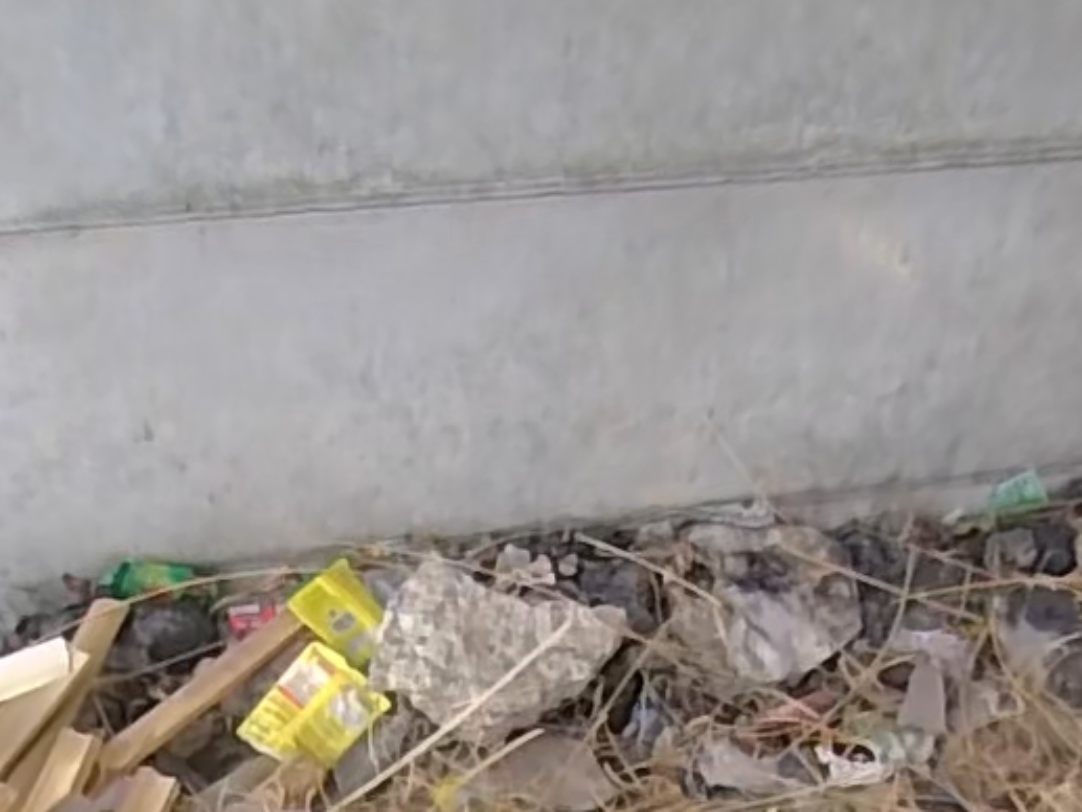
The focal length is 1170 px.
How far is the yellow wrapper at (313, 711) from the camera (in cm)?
114.4
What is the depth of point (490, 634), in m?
1.10
